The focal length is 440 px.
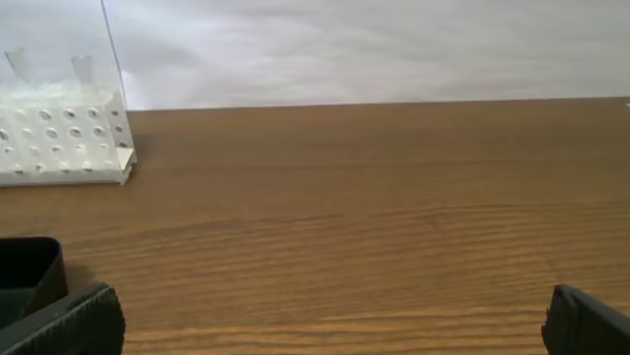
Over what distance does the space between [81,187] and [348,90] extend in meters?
0.362

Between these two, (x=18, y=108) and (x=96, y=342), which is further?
(x=18, y=108)

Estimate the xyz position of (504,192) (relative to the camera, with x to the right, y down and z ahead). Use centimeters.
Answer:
(19.7, 1.6, 44.7)

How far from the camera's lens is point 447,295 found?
33.1cm

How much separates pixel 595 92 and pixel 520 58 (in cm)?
15.1

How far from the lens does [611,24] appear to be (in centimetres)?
60.6

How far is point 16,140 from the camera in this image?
1.438ft

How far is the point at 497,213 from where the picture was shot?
41.8cm

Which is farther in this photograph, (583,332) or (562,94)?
(562,94)

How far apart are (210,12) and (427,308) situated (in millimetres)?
445

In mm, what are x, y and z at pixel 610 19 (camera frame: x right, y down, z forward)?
(423, -226, 602)

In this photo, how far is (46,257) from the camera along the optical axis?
1.059 ft

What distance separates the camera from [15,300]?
0.327m

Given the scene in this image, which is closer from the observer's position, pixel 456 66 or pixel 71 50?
pixel 71 50

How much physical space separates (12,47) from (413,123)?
0.522 meters

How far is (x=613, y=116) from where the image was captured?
61.0 cm

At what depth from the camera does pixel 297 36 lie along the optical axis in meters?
0.585
